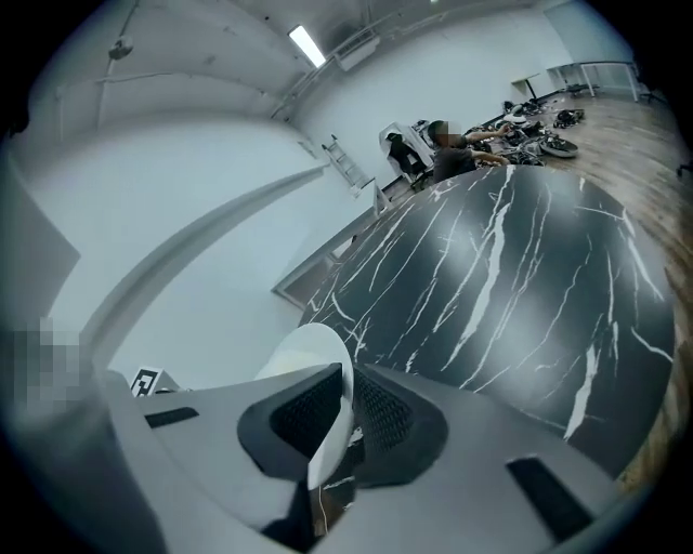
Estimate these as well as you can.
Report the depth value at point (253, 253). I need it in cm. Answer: It's roughly 125 centimeters from the lens.
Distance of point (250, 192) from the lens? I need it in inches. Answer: Looks like 51 inches.
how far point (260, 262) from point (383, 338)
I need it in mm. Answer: My estimate is 1304 millimeters.
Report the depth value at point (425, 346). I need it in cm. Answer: Around 20 centimeters.
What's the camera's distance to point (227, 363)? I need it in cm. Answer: I'd estimate 78 centimeters.
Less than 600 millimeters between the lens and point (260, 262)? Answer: No
